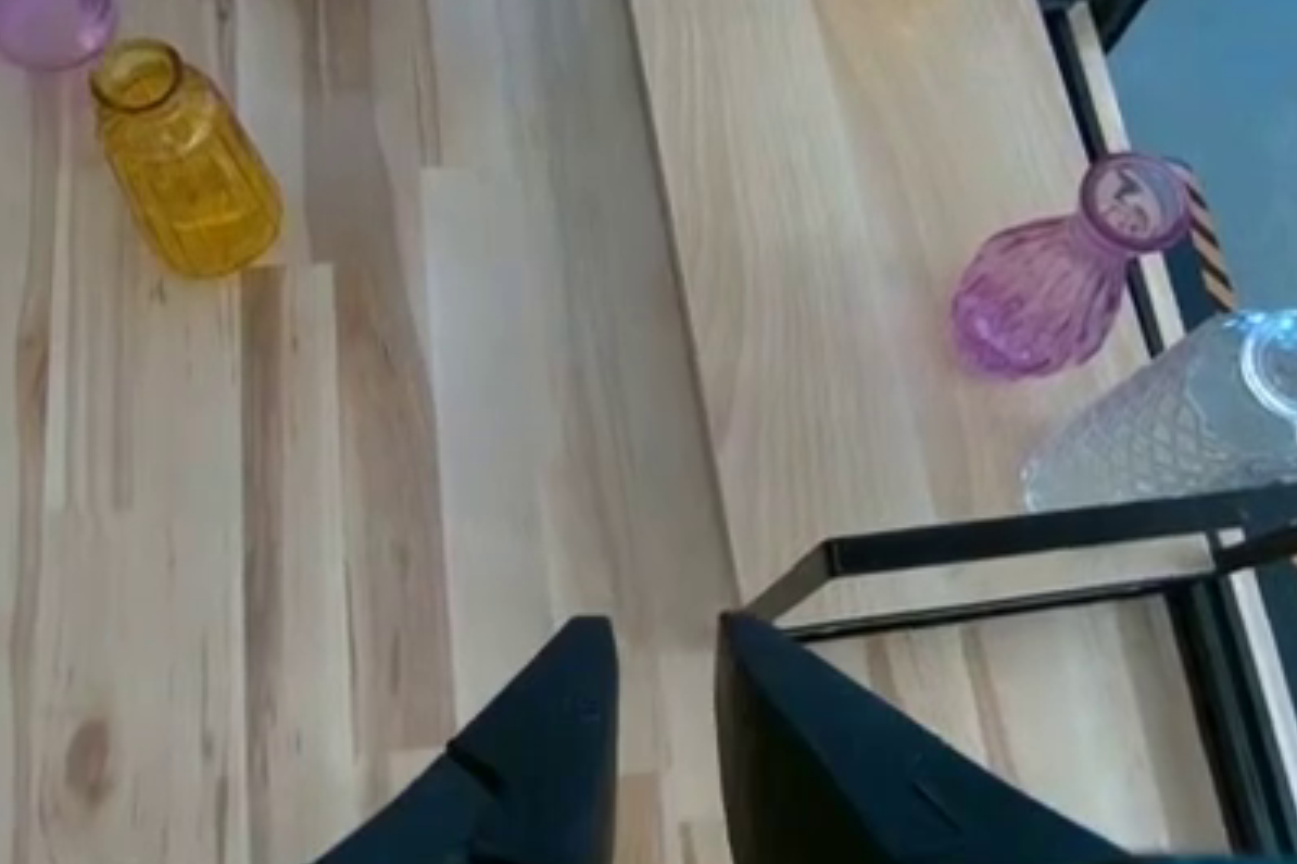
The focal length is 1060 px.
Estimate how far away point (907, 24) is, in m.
0.50
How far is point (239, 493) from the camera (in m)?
0.47
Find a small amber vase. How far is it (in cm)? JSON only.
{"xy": [197, 180], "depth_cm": 44.4}
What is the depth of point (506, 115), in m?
0.53
